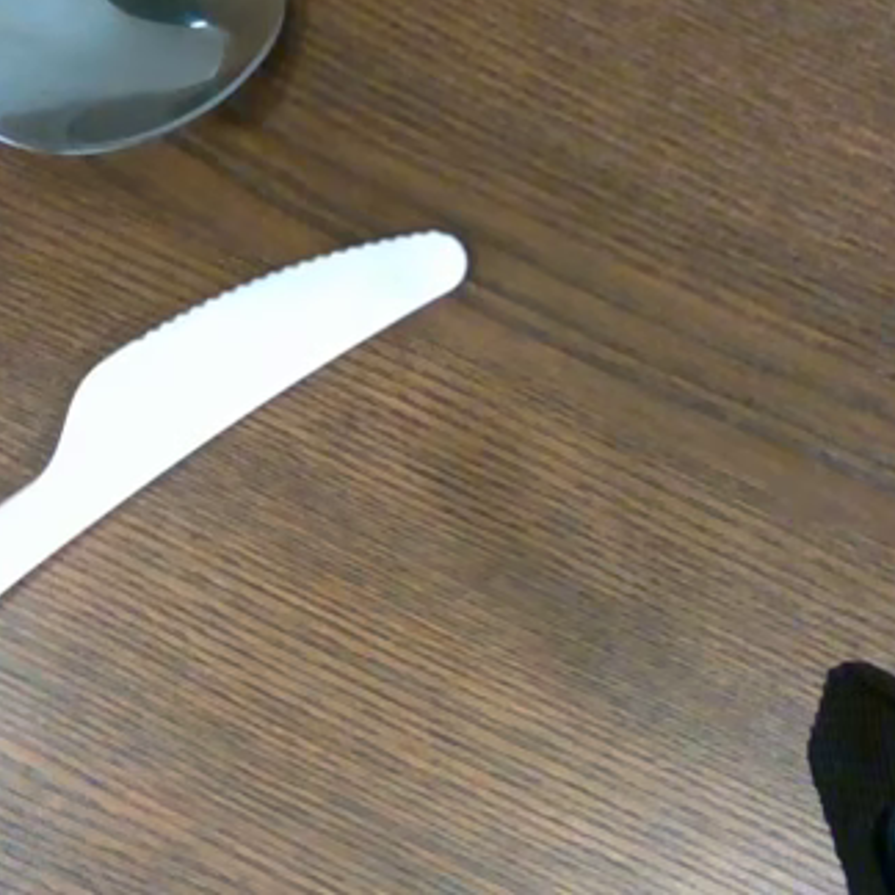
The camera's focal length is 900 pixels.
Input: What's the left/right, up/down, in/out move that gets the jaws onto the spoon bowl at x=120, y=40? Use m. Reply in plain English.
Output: 0.05 metres to the left, 0.06 metres up and 0.10 metres forward from the fingertips.
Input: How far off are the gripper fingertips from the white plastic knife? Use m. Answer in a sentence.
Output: Distance is 0.09 metres.
